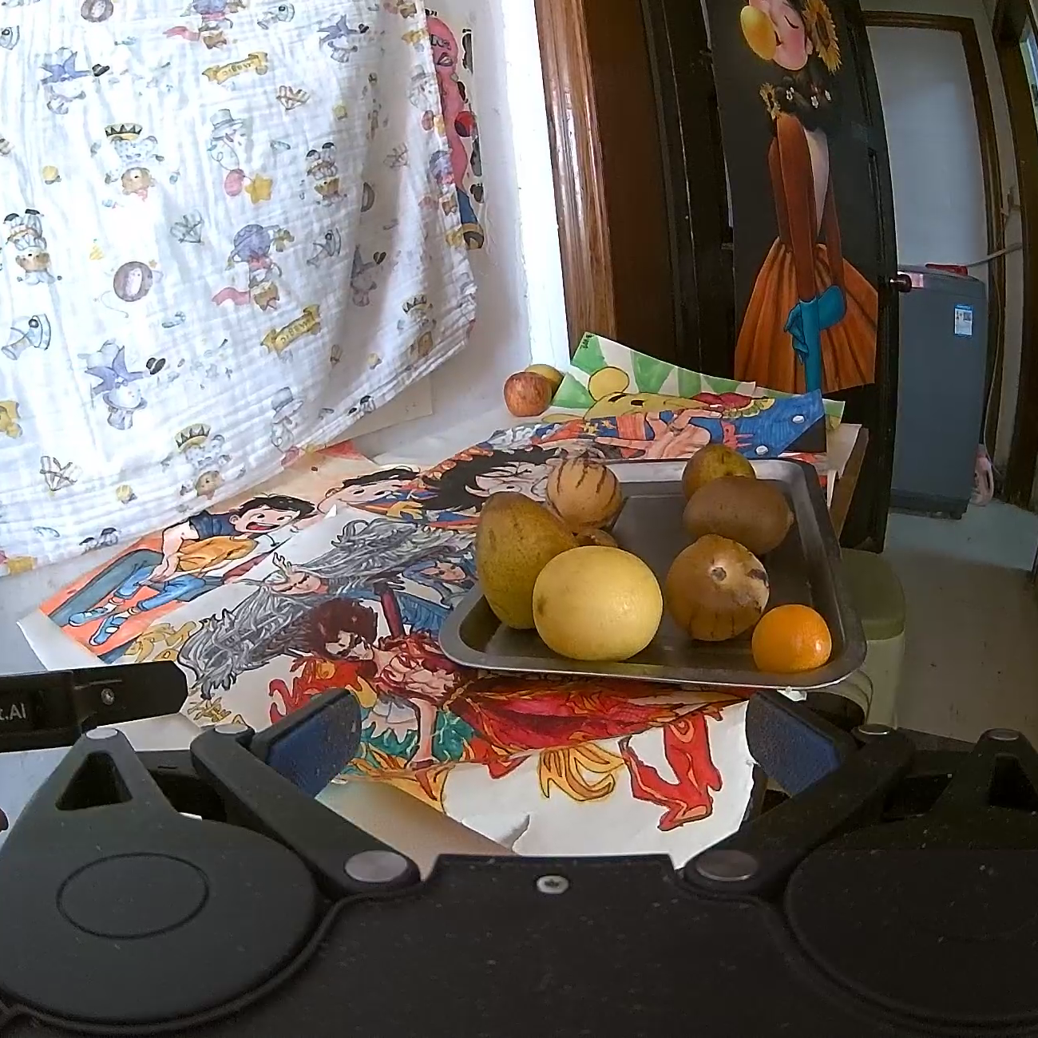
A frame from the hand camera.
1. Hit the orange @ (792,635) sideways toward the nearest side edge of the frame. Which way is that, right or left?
right
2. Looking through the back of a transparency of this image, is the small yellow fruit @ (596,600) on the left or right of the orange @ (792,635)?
right
